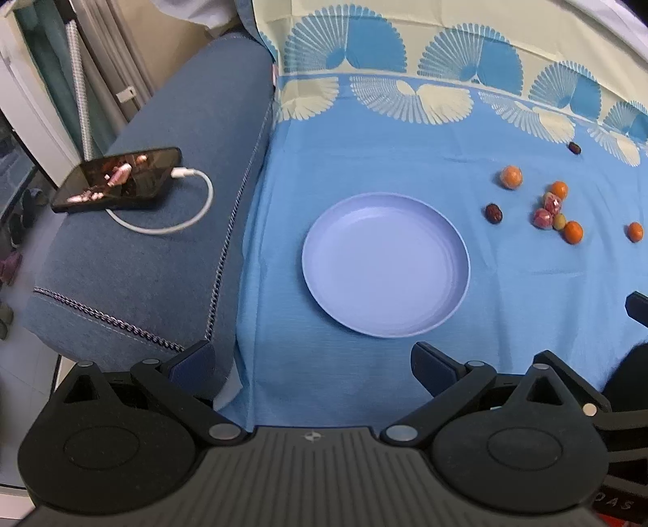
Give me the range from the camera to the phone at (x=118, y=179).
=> Roughly 249 millimeters.
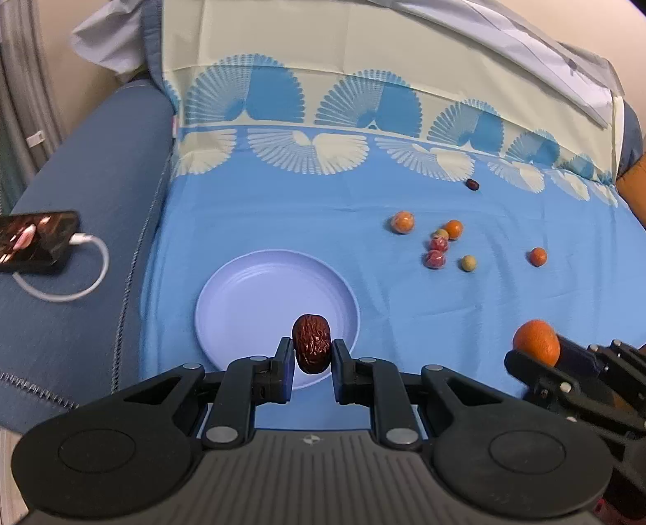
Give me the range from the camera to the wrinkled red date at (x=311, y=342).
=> Roughly 144 millimeters.
